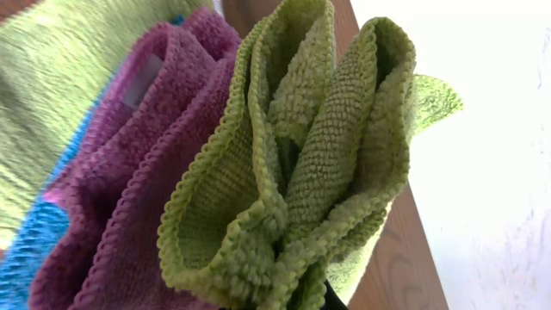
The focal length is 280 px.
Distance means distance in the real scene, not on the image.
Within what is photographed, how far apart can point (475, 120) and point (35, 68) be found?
0.408m

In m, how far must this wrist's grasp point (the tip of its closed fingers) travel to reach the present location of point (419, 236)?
0.513

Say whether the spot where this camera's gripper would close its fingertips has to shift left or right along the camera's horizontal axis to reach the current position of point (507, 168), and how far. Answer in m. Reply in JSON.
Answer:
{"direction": "right", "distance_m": 0.302}

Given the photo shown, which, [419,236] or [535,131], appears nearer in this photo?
[535,131]

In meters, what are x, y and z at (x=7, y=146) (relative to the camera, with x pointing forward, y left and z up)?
(0.109, 0.106, 0.003)

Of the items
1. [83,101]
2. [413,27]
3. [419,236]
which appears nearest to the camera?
[83,101]

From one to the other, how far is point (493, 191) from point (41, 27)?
20.25 inches

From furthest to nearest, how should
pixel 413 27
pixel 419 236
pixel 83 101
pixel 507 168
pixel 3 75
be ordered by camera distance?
pixel 419 236
pixel 507 168
pixel 413 27
pixel 83 101
pixel 3 75

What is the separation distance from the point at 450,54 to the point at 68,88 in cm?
33.8

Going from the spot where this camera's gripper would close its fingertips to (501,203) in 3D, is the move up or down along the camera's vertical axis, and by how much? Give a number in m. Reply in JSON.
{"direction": "down", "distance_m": 0.038}

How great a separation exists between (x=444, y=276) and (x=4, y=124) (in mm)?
799

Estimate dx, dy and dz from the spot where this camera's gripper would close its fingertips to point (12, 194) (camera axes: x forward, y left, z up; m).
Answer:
(0.019, 0.108, 0.018)

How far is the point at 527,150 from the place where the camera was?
33.2cm

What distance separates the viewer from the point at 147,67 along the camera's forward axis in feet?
0.410

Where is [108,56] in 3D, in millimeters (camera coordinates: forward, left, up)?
(135, 82, 48)

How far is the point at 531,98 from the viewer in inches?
11.42

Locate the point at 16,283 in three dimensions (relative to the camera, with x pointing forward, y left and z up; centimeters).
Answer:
(10.2, 9.6, -4.7)

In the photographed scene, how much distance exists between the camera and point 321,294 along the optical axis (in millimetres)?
63

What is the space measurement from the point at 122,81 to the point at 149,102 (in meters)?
0.022

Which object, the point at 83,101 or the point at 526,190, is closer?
the point at 83,101

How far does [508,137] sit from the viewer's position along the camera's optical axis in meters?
0.332

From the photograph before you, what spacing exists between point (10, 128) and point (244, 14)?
156mm

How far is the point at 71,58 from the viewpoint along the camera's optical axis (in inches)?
4.91

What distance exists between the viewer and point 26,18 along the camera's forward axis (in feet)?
0.379

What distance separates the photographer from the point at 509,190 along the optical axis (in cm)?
38.8

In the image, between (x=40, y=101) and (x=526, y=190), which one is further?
(x=526, y=190)

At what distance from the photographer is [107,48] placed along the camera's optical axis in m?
0.134
